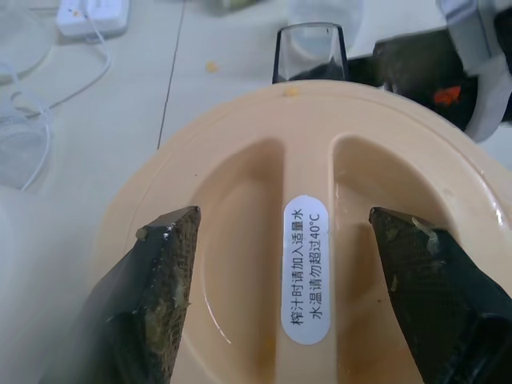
Question: How wide is the white sticker seen at column 306, row 270, so I know how far to open the claw? Give it in millimeters.
Answer: 13

Question: how big is the white sticker seen at column 306, row 270 lengthwise
Give it in millimeters.
Answer: 42

Question: Please tell me the depth of the cream lid seen at column 321, row 239 as seen from the camera. Give it in millimeters.
Answer: 90

Question: How far from the cream lid seen at column 321, row 239 is the white sticker seen at column 306, row 270? Give it in millimeters.
Answer: 10

